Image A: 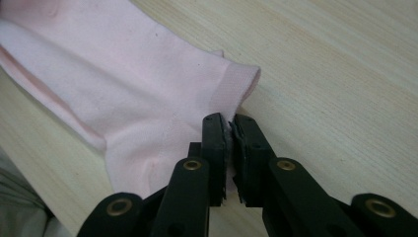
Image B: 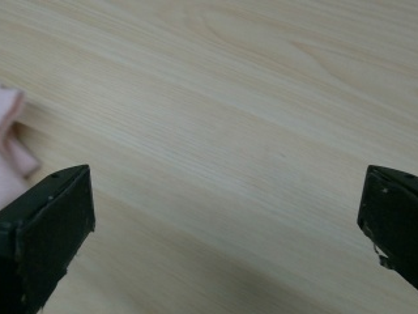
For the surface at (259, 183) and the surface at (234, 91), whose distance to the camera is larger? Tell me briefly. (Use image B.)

The surface at (234, 91) is further.

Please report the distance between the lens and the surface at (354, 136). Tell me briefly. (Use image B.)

That's 17.4 centimeters.

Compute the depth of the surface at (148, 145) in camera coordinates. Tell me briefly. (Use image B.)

Maybe 16.5 centimeters.

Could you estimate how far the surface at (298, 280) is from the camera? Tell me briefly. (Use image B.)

The depth is 13.9 centimeters.

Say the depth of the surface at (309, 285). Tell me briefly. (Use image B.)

Its depth is about 13.8 centimeters.

